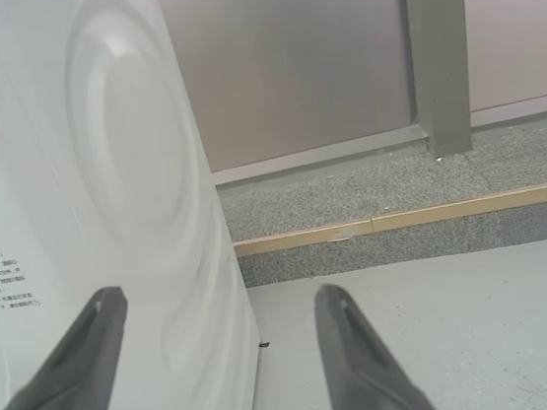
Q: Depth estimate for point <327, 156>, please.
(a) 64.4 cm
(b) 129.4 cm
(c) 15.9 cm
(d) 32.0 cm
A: (b) 129.4 cm
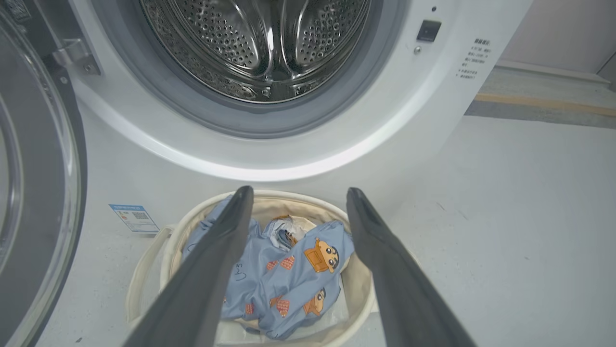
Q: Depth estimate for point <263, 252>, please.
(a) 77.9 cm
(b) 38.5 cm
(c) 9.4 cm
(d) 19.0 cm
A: (b) 38.5 cm
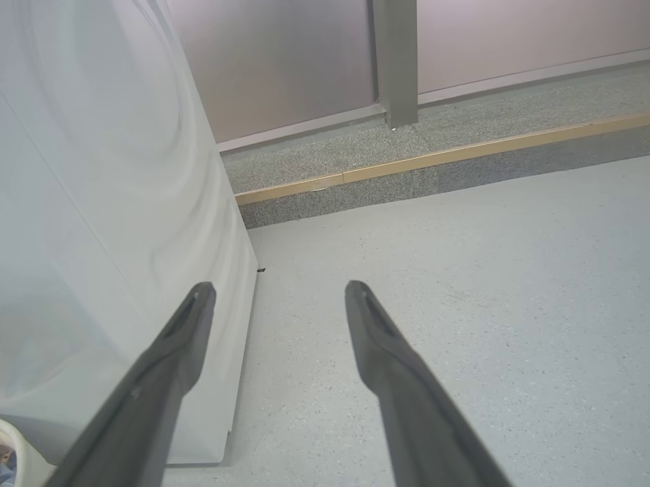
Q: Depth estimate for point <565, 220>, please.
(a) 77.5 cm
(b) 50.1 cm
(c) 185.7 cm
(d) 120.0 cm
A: (a) 77.5 cm
